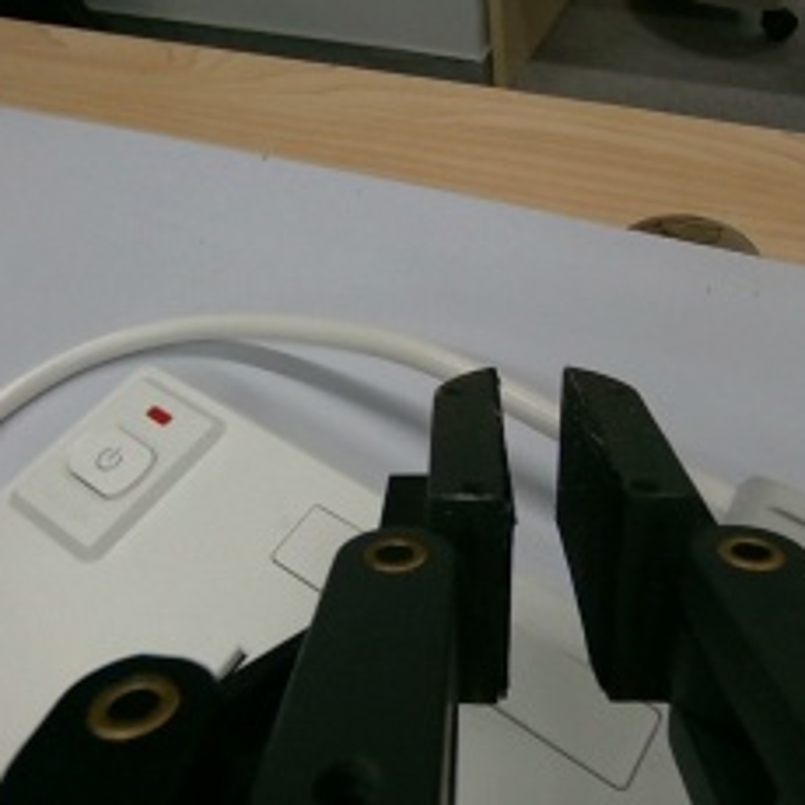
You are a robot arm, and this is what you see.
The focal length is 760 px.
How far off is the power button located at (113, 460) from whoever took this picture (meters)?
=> 0.158
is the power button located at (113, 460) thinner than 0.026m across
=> Yes.
